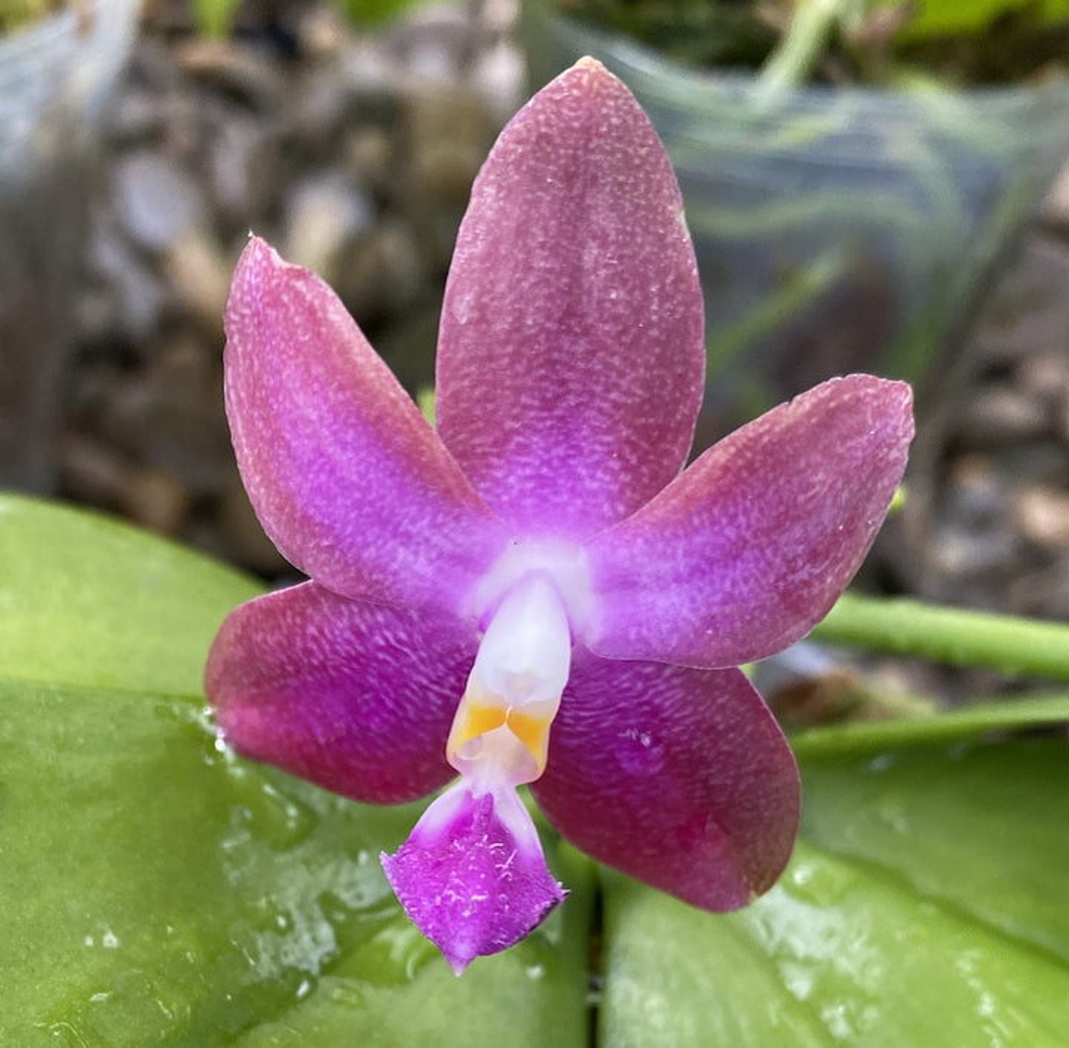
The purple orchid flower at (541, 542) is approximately 3.6 centimetres in width.
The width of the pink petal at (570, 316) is 1.6 centimetres.
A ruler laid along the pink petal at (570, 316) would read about 2.9 centimetres.
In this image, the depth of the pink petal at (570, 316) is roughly 11.7 centimetres.
